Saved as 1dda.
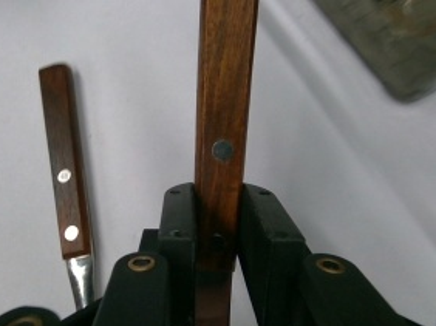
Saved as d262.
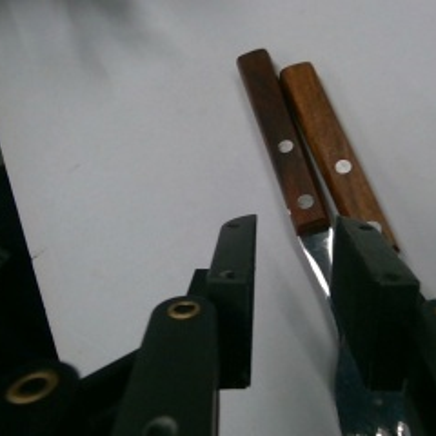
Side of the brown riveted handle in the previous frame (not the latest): left.
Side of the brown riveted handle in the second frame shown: right.
